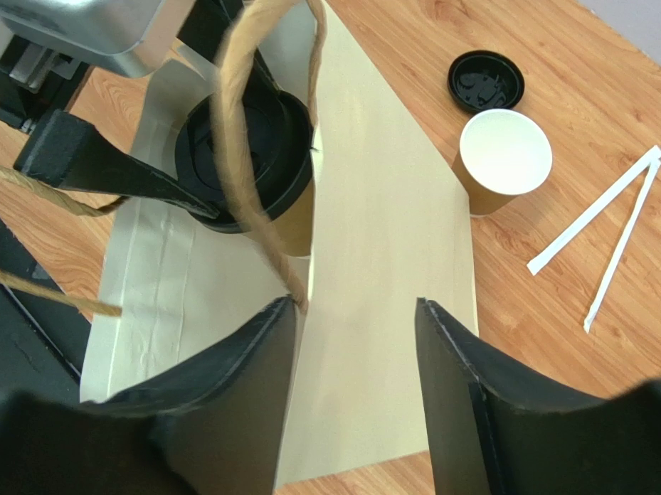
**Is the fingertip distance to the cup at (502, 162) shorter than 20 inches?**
Yes

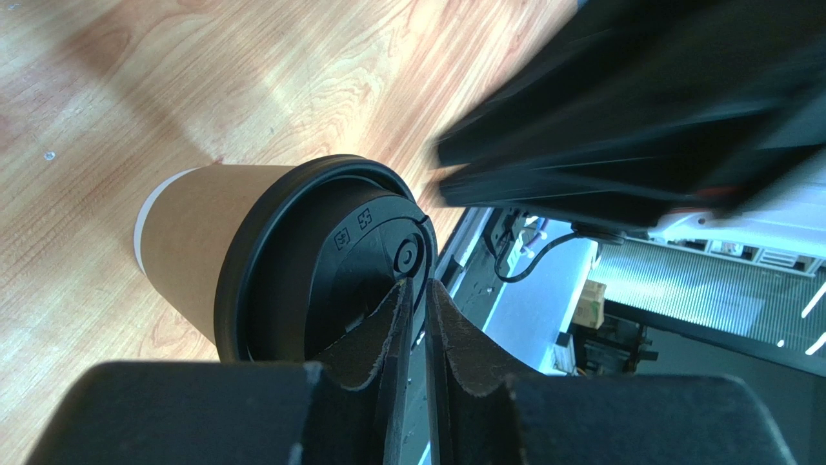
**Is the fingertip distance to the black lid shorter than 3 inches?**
Yes

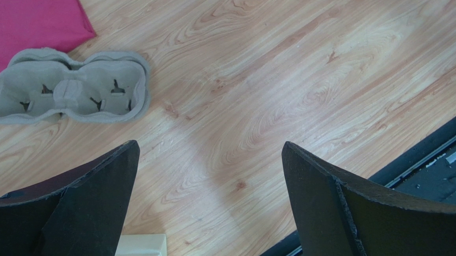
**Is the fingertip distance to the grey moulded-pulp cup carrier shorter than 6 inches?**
No

